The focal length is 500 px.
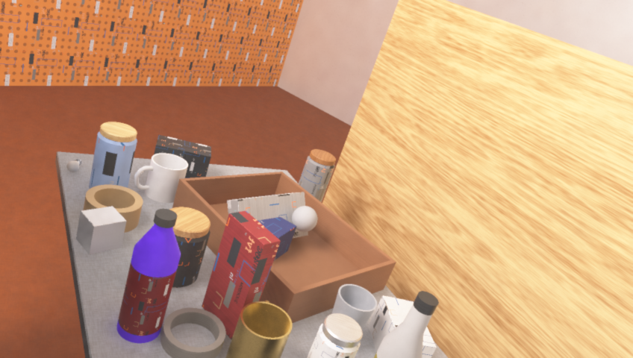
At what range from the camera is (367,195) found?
148.0cm

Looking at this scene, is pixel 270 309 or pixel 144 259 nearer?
pixel 144 259

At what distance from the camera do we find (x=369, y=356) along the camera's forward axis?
896 mm

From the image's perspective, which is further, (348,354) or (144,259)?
(348,354)

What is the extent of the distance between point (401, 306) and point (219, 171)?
653 mm

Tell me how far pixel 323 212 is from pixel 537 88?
53.9 cm

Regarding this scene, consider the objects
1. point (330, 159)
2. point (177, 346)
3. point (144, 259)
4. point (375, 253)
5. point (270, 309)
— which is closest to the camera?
point (144, 259)

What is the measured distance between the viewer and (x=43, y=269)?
185.2cm

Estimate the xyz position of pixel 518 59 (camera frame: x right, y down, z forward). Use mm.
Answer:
(434, -257, 1085)

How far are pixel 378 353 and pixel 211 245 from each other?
441 millimetres

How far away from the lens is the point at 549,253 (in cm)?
100.0

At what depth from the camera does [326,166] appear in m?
1.268

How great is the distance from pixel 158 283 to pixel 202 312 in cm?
13.3

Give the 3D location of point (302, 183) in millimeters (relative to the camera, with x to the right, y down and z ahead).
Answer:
(-35, 11, 1295)

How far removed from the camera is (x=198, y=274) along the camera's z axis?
920 millimetres

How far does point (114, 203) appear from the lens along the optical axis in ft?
3.410

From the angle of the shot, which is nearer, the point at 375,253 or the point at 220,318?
the point at 220,318

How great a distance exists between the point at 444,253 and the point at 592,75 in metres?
0.510

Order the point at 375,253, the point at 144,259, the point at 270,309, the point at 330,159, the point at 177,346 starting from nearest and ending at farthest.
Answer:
1. the point at 144,259
2. the point at 177,346
3. the point at 270,309
4. the point at 375,253
5. the point at 330,159

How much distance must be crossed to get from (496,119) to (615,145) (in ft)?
0.867

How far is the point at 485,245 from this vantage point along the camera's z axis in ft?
3.693

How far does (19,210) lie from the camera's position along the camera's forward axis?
83.01 inches

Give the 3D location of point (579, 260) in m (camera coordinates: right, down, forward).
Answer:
(0.494, 0.154, 0.948)
